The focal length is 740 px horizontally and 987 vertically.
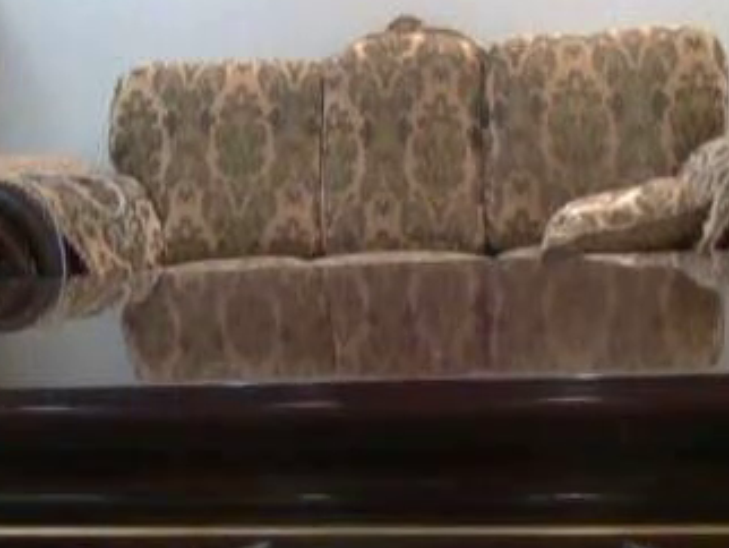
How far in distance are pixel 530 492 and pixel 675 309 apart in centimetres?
35.1

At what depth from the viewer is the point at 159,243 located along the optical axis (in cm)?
249.8

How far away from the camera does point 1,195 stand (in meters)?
2.025

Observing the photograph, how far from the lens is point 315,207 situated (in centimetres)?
246.5

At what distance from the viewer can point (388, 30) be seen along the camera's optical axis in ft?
8.550

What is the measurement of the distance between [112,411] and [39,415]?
68 millimetres

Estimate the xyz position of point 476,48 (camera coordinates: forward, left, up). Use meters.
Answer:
(2.454, -0.376, 0.561)

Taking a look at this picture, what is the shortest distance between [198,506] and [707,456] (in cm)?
45.4

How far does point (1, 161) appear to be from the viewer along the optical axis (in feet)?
8.650

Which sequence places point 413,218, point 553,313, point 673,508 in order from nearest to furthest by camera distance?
point 673,508
point 553,313
point 413,218

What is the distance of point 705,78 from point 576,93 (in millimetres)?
397

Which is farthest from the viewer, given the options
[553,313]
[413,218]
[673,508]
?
[413,218]

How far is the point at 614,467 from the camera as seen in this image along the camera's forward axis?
0.608 m

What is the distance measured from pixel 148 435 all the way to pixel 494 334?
0.357 metres

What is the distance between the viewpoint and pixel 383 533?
659 millimetres

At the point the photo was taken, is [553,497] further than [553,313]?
No

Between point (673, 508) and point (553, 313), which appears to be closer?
point (673, 508)

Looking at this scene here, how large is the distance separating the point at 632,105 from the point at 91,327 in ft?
5.989

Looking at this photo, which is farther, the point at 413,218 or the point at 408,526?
the point at 413,218

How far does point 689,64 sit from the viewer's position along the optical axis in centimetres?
225.3

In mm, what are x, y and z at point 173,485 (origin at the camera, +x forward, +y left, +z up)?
(687, 176, -147)

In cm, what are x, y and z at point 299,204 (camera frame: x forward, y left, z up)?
(247.0, 21.0, 17.1)

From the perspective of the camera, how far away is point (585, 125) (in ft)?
7.518
